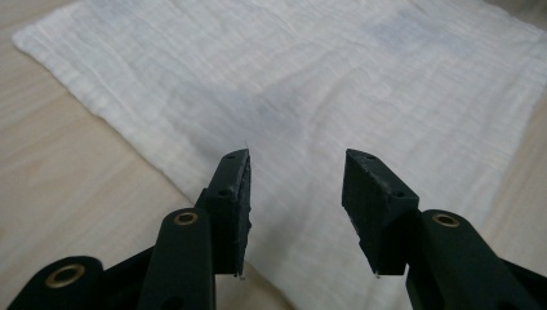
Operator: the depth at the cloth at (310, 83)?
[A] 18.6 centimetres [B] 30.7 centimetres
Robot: [A]
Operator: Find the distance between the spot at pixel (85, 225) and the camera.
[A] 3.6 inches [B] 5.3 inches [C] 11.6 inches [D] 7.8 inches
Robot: [B]
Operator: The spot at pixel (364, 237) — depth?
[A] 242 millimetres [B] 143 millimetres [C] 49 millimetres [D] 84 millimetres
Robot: [D]
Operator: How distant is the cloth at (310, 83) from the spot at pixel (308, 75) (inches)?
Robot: 0.3 inches
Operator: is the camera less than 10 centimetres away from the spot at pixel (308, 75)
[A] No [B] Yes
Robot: [A]
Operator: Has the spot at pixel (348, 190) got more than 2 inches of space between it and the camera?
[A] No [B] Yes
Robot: [B]
